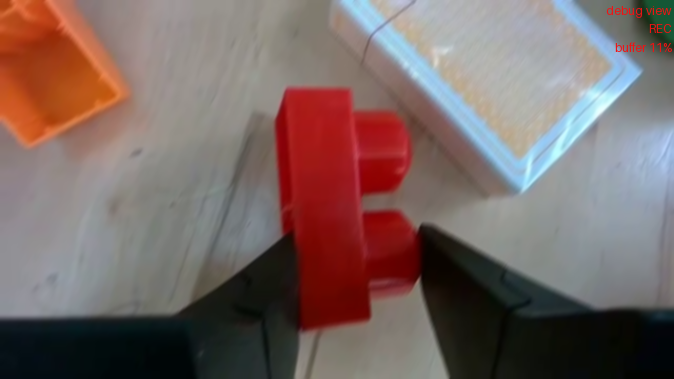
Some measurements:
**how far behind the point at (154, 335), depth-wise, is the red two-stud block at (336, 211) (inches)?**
2.2 inches

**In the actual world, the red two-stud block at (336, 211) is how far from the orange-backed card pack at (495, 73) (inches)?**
2.8 inches

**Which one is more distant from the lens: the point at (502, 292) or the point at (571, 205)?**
The point at (571, 205)

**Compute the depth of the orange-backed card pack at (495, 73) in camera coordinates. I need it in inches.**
4.4 inches

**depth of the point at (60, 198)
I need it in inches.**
4.5 inches

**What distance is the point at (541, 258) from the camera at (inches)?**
4.9 inches

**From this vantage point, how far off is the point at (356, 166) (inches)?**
3.7 inches

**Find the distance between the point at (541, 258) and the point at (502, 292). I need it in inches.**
2.9 inches

